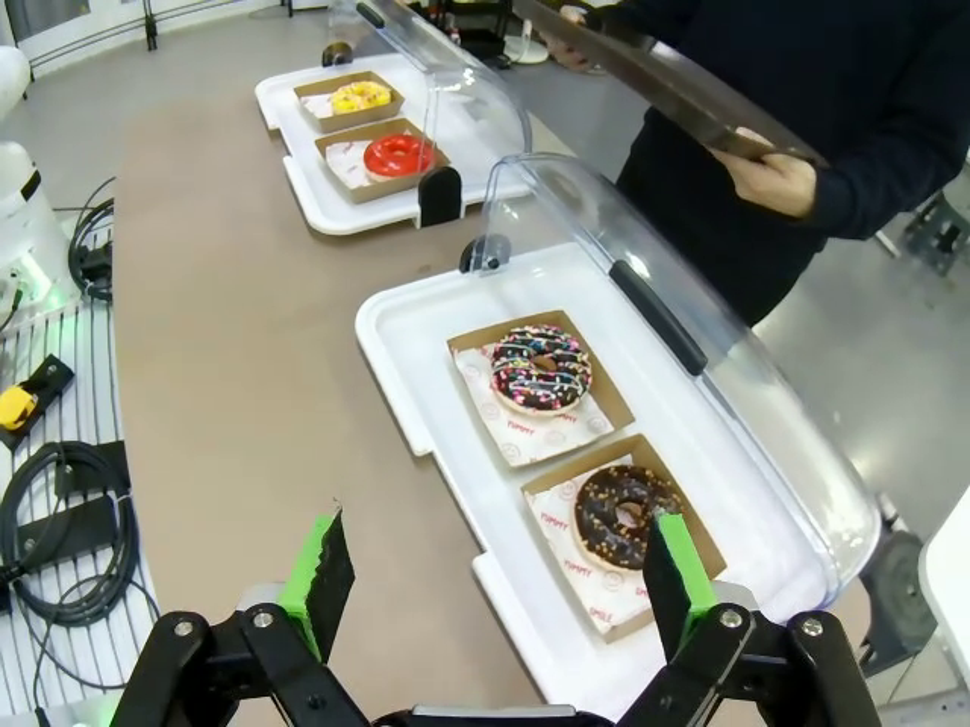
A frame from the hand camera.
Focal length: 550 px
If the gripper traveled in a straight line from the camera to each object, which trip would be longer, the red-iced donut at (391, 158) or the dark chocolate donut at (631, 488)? the red-iced donut
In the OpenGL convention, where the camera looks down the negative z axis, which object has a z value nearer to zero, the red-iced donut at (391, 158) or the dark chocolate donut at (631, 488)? the dark chocolate donut
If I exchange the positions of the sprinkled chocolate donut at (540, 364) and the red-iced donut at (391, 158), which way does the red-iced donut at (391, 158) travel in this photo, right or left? right
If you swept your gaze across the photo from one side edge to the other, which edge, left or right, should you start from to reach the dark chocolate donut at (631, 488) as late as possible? left
